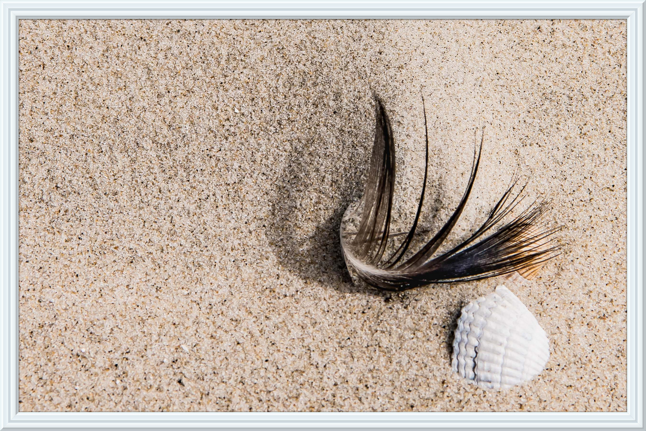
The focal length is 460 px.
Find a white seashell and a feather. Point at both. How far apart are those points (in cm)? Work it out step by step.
White seashell: pixel (498, 341), depth: about 12.9 cm
Feather: pixel (423, 262), depth: about 12.5 cm
Gap across the image: about 3.1 cm
Depth gap = 12.9 - 12.5 = 0.4 cm
Total distance = sqrt(gap across the image^2 + depth gap^2) = sqrt(3.1^2 + 0.4^2) = 3.1 cm
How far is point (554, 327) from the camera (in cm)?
13.6
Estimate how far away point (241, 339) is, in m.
0.131
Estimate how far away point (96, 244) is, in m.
0.134
